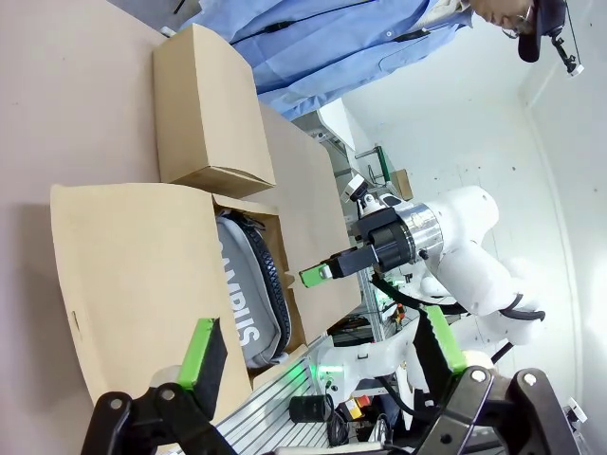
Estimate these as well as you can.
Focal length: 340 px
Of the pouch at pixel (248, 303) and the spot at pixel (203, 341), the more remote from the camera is the pouch at pixel (248, 303).
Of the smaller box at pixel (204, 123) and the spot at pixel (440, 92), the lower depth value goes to the smaller box at pixel (204, 123).
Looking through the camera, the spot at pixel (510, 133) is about 2.90 meters away.
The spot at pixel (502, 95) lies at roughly 2.84 meters from the camera.
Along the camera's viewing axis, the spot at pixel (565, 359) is 2.55 meters out.
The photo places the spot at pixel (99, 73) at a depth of 0.35 meters.
